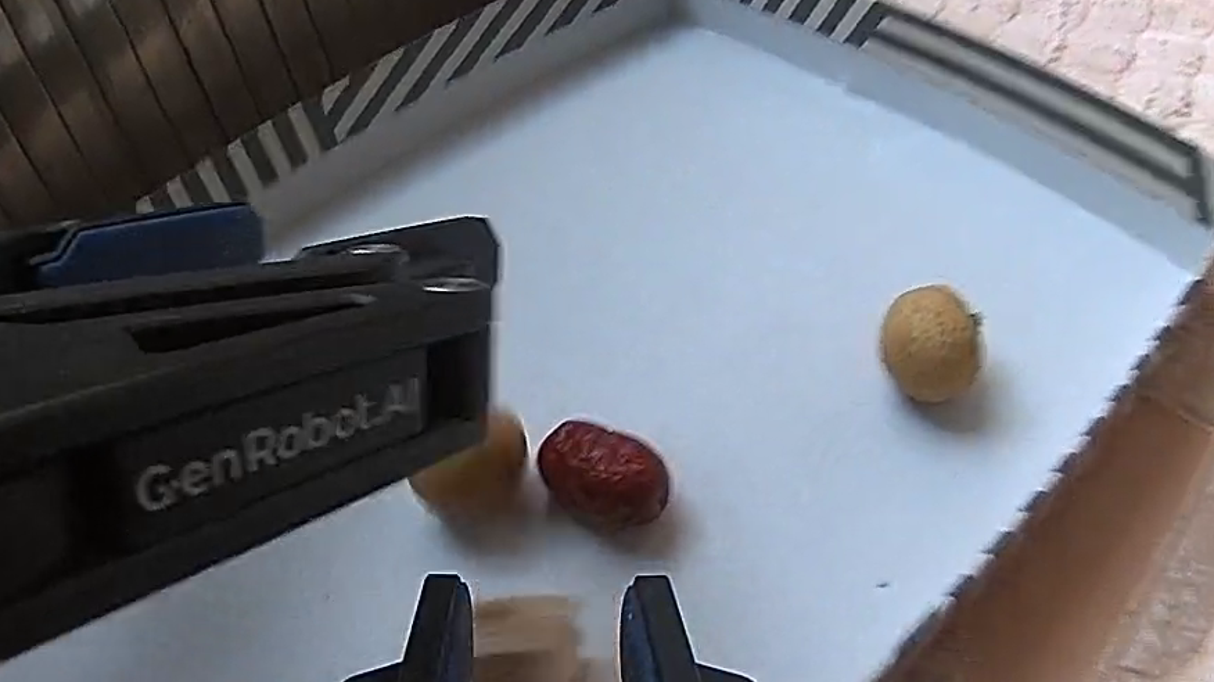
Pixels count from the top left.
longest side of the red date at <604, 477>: 3 cm.
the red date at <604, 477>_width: 2 cm.
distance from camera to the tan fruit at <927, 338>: 16 cm.
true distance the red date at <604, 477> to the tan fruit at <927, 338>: 7 cm.
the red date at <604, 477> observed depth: 16 cm.
